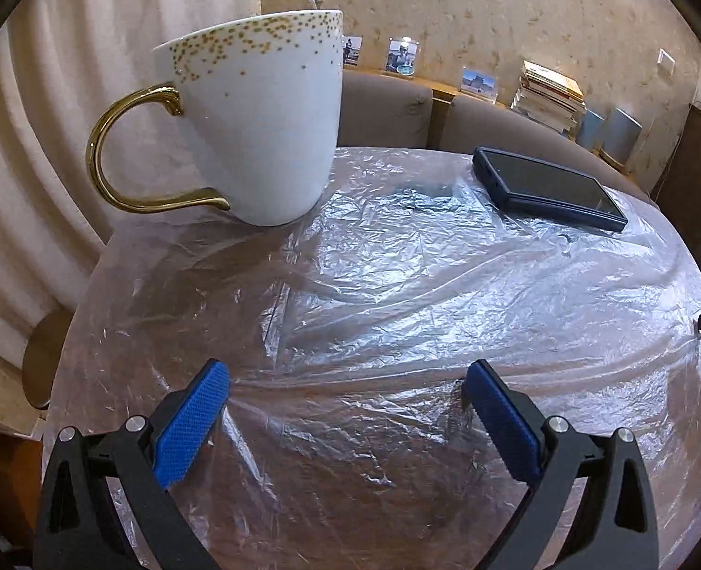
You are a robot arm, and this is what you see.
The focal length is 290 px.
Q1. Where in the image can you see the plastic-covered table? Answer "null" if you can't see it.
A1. 395,309

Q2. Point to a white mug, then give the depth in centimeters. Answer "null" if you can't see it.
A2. 251,117, 9 cm

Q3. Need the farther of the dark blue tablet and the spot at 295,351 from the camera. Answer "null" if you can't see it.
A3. The dark blue tablet

